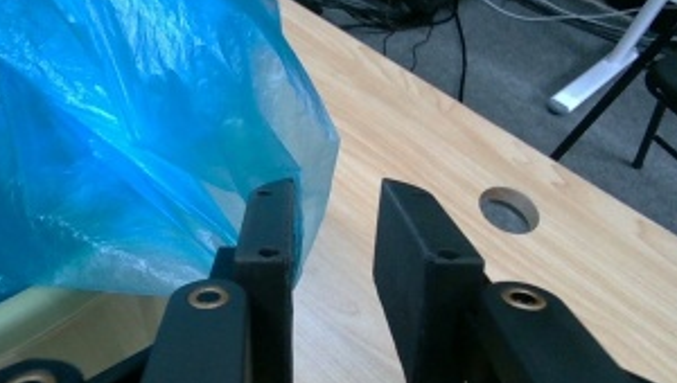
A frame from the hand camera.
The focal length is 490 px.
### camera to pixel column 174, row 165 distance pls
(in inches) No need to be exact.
approximately 4 inches

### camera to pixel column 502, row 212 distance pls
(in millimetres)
approximately 424 millimetres

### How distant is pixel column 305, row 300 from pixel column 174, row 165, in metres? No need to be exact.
approximately 0.25 metres

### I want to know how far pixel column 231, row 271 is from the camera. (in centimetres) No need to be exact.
approximately 7 centimetres

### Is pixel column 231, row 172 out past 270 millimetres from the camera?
no

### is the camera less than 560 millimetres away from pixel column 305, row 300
yes

